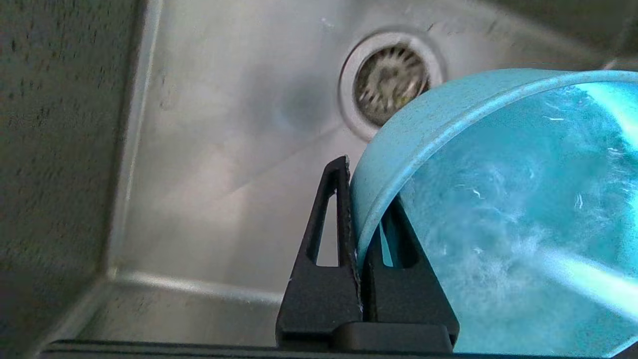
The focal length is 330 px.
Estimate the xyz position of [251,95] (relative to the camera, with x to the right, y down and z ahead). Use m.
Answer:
(-0.061, -0.082, 0.296)

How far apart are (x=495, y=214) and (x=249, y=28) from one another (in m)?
0.247

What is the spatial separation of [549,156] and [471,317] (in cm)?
8.1

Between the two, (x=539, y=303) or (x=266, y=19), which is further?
(x=266, y=19)

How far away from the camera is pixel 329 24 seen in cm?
28.8

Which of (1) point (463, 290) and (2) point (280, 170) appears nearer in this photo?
(1) point (463, 290)

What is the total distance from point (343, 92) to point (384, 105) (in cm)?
4.6

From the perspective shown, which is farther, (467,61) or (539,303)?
(467,61)

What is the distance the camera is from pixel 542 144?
13.6 centimetres

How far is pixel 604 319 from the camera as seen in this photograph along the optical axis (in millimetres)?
127

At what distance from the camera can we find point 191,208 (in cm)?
31.0

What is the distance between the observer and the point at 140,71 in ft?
0.951

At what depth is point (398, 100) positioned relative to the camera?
1.080ft

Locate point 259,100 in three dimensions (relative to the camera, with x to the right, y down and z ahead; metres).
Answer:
(-0.054, -0.077, 0.298)

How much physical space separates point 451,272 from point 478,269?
0.013 metres

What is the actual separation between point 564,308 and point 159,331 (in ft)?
0.959

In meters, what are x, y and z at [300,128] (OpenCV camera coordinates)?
(-0.017, -0.053, 0.310)

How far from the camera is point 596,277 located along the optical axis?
13.3cm

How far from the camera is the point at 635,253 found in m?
0.123

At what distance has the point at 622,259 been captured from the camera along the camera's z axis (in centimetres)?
12.6

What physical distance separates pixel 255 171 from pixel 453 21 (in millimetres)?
248
